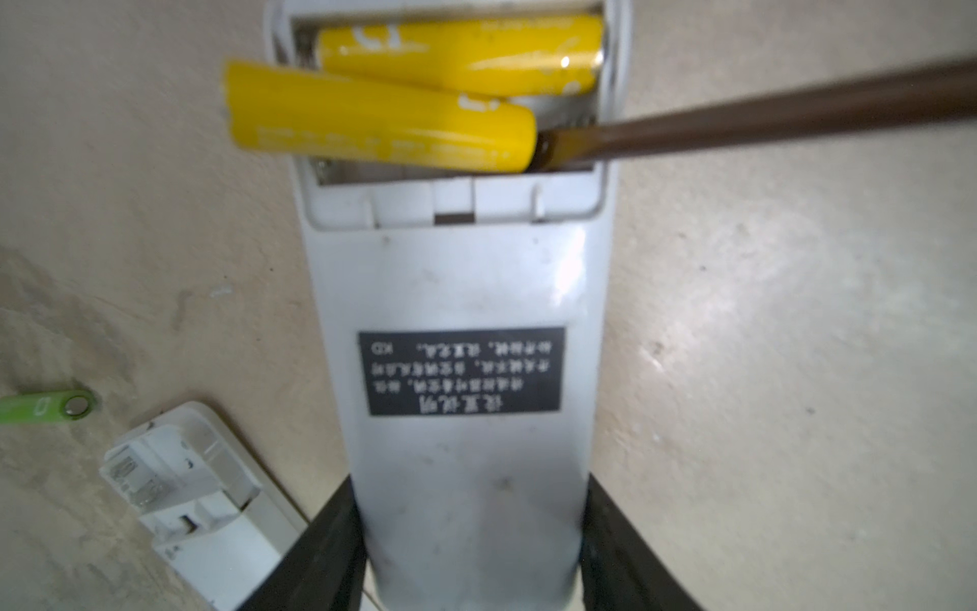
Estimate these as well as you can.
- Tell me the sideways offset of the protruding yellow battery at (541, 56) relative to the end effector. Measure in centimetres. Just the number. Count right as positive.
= 1.1
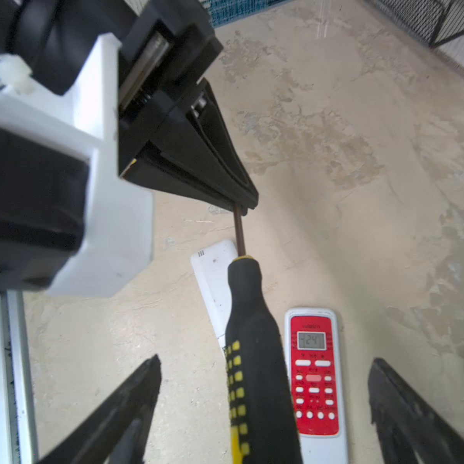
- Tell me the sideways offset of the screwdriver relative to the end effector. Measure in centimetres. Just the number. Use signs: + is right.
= 0.1
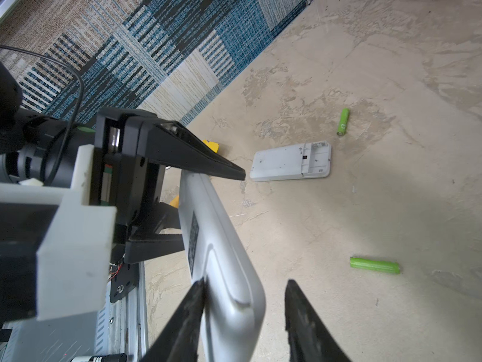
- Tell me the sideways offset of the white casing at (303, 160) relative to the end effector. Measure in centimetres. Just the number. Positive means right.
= 9.1
